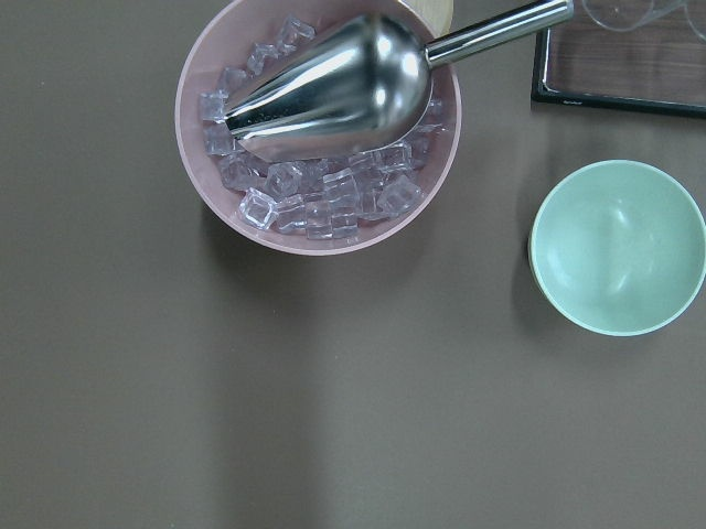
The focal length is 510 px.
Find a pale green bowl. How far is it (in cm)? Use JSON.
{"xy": [619, 236], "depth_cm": 43.4}
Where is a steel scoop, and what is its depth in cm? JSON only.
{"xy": [346, 96], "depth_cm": 34.0}
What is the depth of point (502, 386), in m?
0.437
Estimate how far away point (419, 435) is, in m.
0.436
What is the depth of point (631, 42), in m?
0.444
